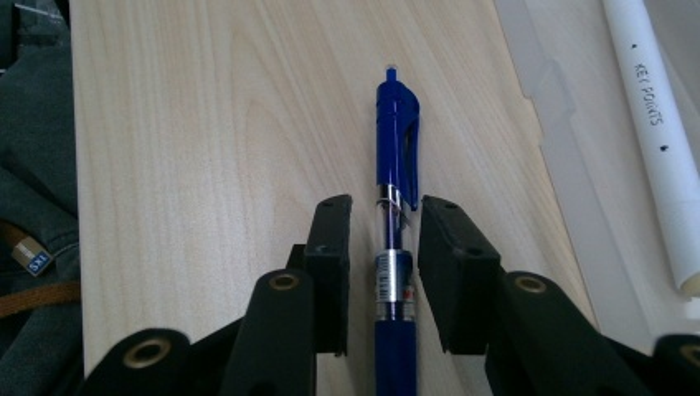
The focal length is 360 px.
> Which is farther away in this picture, the blue pen at (x=393, y=248) or the spot at pixel (x=572, y=169)? Answer in a sentence.
The farther one is the spot at pixel (x=572, y=169).
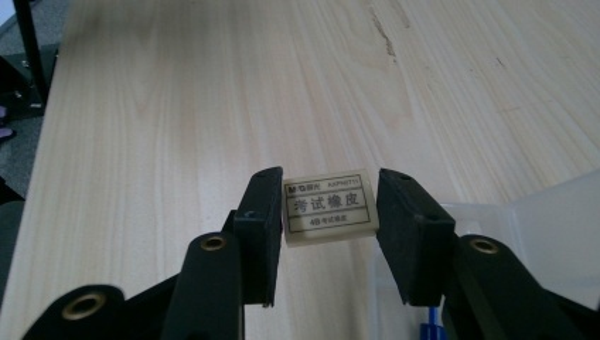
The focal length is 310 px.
> Which is farther away in this picture, the spot at pixel (x=156, y=129) or the spot at pixel (x=385, y=210)? Answer in a sentence.
The farther one is the spot at pixel (x=156, y=129).
